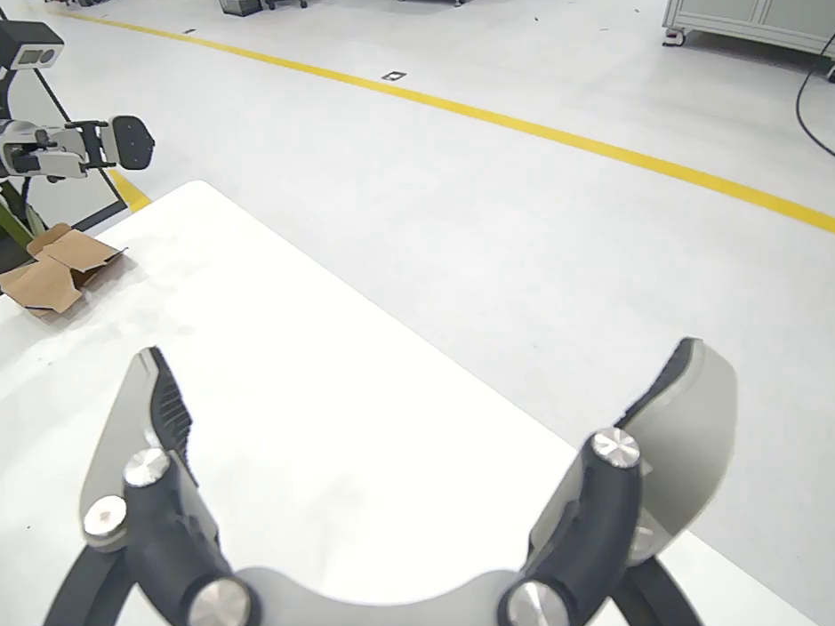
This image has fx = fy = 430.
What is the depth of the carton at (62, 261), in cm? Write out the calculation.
True span: about 13.6 cm
Opposite edges: (20, 305), (88, 235)
Span in pixels = sqrt((88 - 20)^2 + (305 - 235)^2) = 98 px
Depth = focal length * true span / span in pixels = 430 * 13.6 / 98 = 59.7 cm
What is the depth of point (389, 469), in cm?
39.2
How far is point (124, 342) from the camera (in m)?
0.531
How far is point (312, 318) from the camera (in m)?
0.523
